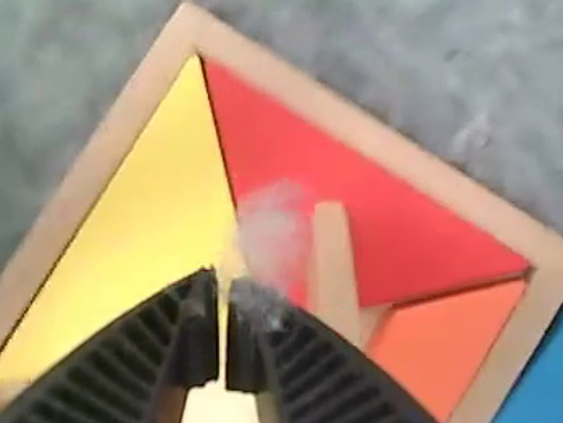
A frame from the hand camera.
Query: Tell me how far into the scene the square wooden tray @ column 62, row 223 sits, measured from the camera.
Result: Around 0.18 m.
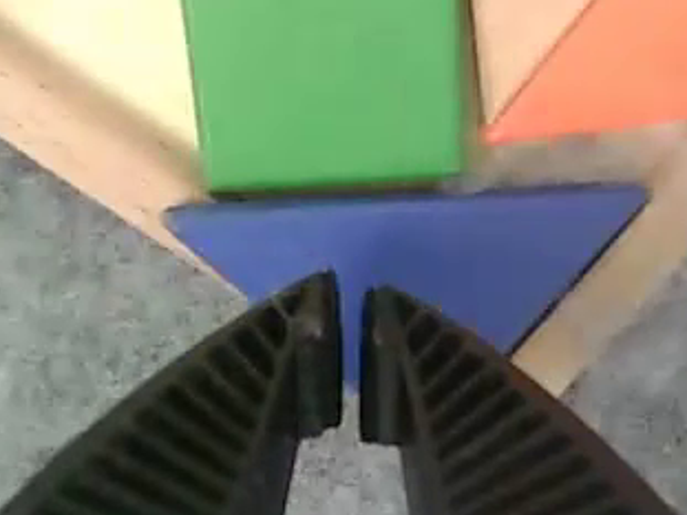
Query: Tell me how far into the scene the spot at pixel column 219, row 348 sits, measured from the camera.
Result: Around 0.11 m.
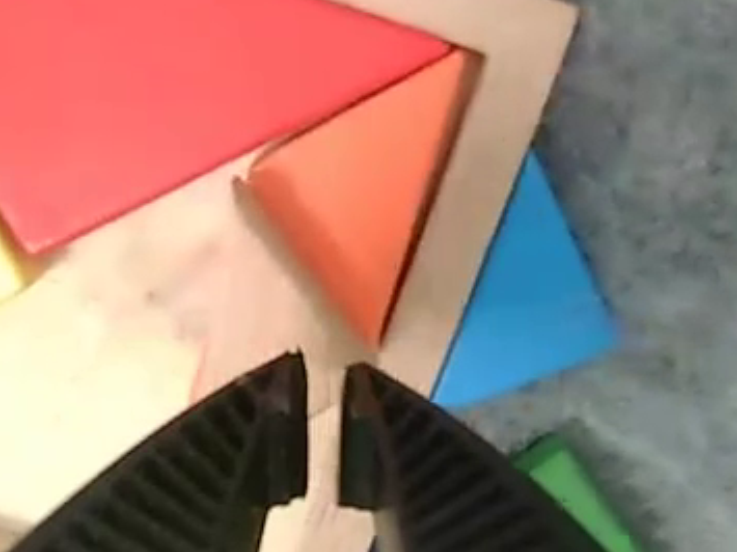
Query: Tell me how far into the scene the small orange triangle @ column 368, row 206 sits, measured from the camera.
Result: Around 0.14 m.
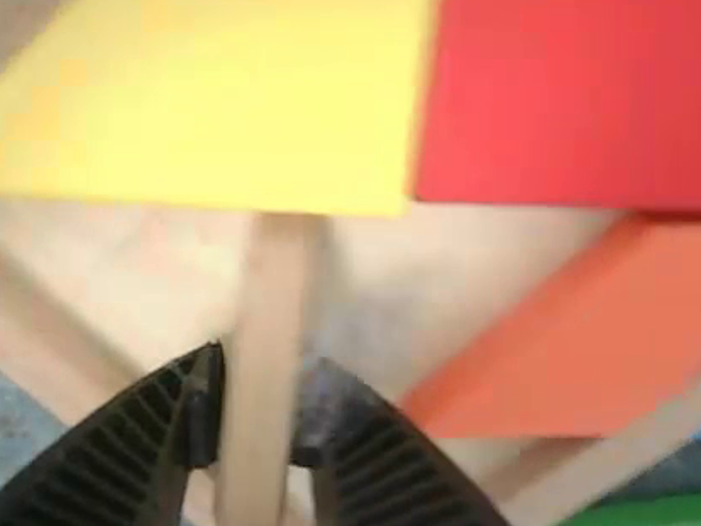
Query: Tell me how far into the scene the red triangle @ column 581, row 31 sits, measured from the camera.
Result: Around 0.10 m.
